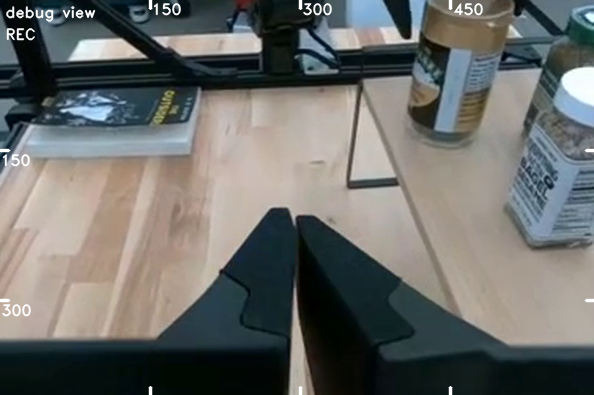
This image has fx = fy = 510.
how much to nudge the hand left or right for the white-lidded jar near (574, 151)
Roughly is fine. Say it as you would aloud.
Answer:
Right by seventeen centimetres
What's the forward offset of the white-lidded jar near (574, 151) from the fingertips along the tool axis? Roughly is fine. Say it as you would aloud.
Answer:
Sixteen centimetres
